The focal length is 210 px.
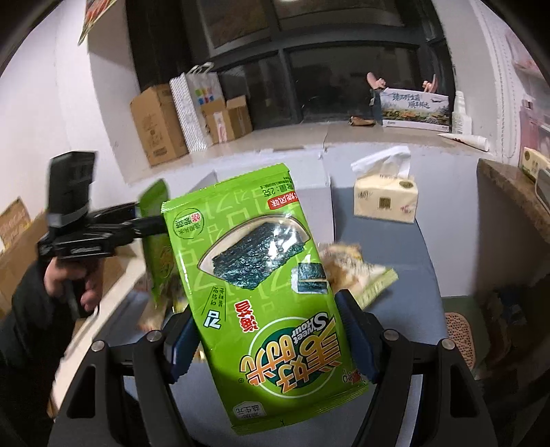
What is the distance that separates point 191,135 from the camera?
34.06 inches

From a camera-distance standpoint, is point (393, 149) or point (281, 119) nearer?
point (393, 149)

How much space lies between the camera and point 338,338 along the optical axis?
0.283 ft

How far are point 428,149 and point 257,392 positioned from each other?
60.2 centimetres

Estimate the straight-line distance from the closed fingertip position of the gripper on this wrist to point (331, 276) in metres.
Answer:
0.10

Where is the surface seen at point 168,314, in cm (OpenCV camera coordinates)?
(-16.8, 12.7, 30.4)

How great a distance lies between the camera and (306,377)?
0.08 m

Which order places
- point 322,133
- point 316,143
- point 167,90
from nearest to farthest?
point 316,143, point 322,133, point 167,90

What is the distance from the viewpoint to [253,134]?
0.93m

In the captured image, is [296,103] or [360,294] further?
[296,103]

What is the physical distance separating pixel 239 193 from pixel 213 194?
0.55 inches

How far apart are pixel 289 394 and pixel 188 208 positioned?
0.351ft

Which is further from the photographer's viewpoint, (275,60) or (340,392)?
(275,60)

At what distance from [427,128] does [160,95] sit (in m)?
1.14

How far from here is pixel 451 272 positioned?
57.2cm

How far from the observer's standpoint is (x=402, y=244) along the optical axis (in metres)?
0.33

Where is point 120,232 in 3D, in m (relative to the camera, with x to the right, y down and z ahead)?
(-0.137, -0.005, 0.158)

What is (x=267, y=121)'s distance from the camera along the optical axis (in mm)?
1027

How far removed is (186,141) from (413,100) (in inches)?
39.90

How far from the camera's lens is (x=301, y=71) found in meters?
0.80

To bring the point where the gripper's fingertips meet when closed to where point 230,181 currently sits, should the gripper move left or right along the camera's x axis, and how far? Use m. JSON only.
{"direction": "left", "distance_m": 0.023}

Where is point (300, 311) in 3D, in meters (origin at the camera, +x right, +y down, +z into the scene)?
(0.014, 0.034, 0.092)

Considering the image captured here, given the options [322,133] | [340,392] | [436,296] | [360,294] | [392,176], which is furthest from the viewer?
[322,133]

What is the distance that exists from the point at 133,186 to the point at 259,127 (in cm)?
73.2

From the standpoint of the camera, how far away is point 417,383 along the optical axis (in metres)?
0.15

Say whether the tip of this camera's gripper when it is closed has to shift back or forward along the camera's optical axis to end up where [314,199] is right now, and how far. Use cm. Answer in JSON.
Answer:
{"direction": "forward", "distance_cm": 19.0}

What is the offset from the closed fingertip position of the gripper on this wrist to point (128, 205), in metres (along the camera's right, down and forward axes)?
(-0.189, -0.079, 0.101)
